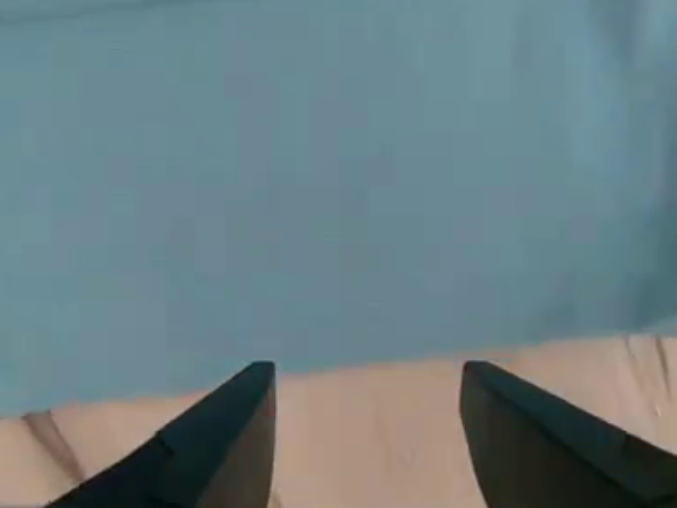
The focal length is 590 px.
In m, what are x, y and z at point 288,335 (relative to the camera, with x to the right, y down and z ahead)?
(-0.016, 0.026, 0.180)

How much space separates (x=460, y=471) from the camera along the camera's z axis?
191 mm

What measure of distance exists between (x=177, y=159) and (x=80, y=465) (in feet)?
0.34

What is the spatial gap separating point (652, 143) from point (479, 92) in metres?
0.06

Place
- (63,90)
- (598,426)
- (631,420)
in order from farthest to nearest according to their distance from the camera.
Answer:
(631,420) → (63,90) → (598,426)

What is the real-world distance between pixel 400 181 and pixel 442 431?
82 millimetres

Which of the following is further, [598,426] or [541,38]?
[541,38]

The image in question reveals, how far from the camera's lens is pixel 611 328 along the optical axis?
0.19 metres

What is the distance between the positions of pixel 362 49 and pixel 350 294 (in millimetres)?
72

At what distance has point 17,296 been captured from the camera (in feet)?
0.57

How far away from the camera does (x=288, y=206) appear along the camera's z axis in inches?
6.90

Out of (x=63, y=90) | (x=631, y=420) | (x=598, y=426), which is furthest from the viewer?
(x=631, y=420)

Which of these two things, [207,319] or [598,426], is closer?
[598,426]

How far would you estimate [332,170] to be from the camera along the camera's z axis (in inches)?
6.88

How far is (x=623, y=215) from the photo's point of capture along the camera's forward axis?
182 millimetres

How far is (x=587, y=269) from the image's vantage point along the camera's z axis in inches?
7.23

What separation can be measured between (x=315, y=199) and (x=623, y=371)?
4.46 inches

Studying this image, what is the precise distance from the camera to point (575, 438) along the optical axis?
0.238 feet

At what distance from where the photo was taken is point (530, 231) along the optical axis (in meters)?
0.18

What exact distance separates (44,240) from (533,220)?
0.15 metres

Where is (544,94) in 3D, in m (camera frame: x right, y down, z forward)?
(0.060, -0.047, 0.176)

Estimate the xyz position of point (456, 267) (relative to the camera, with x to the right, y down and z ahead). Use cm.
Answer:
(3.6, 0.4, 18.1)

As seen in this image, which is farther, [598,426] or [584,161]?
[584,161]
